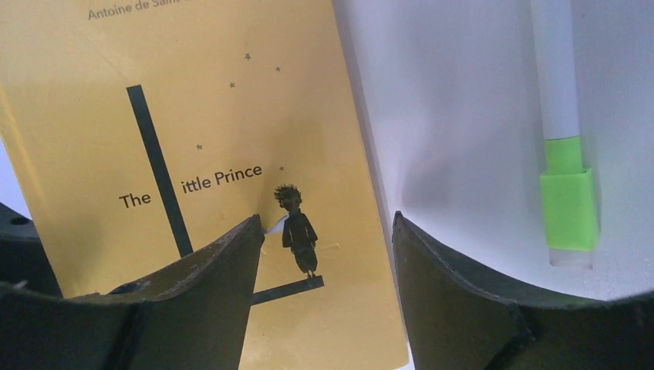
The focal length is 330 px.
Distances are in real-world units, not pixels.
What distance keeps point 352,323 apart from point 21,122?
18.0cm

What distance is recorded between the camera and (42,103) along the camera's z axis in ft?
0.480

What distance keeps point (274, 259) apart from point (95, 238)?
88mm

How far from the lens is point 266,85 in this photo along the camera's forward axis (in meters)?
0.149

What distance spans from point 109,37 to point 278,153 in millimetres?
88

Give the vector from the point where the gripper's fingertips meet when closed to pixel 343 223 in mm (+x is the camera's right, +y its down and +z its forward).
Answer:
(8, 1, 10)

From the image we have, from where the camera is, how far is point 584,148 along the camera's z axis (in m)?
0.102

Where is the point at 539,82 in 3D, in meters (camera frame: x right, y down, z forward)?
(0.068, -0.033, 0.106)

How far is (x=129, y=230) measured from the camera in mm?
159

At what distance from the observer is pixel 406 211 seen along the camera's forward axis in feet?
0.510

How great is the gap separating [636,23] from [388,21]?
8.0 centimetres

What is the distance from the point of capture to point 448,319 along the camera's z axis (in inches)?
3.16

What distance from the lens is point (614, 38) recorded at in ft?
0.302

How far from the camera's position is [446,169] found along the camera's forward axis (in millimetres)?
136

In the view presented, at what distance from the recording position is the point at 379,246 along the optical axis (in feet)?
0.529

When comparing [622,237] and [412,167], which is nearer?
[622,237]

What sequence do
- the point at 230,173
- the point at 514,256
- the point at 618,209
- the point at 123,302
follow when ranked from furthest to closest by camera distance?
the point at 230,173 > the point at 514,256 > the point at 618,209 > the point at 123,302

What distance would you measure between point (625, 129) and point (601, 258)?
42 mm

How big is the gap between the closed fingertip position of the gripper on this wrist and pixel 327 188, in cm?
1.7

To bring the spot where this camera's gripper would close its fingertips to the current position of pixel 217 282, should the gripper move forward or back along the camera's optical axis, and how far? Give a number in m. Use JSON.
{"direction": "back", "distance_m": 0.059}

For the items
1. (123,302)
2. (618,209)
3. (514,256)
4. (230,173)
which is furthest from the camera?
(230,173)

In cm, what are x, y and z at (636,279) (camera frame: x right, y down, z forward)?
(9.6, 2.9, 10.3)

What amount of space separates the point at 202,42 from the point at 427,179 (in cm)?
11.5

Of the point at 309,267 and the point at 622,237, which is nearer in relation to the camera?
the point at 622,237

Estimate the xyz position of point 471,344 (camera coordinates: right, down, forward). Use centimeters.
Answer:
(2.9, 3.3, 6.8)

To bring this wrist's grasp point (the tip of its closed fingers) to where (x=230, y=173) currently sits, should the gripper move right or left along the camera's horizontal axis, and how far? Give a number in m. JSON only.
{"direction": "left", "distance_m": 0.045}

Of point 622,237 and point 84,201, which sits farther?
point 84,201
